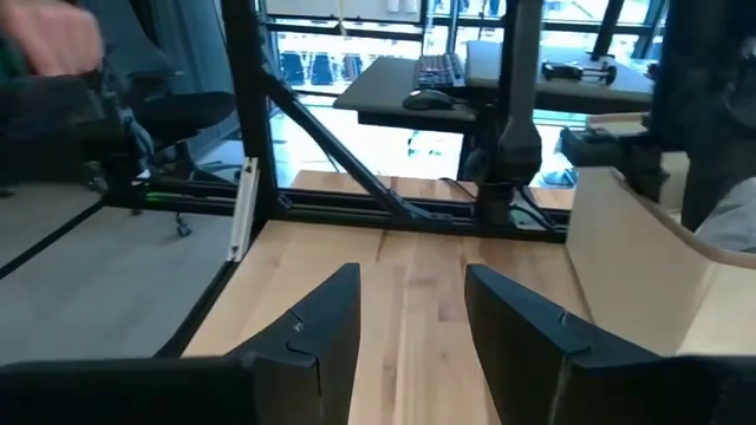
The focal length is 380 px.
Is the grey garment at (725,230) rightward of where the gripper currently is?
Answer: Yes
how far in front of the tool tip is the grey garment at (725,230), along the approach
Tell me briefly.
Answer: I'd say 18.4cm.
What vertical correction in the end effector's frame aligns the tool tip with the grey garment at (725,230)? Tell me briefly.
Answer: The gripper should go 6.5cm down.
